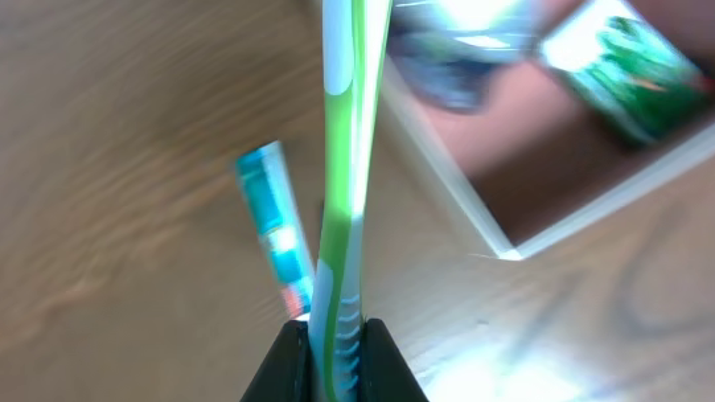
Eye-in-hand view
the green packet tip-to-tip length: 4in
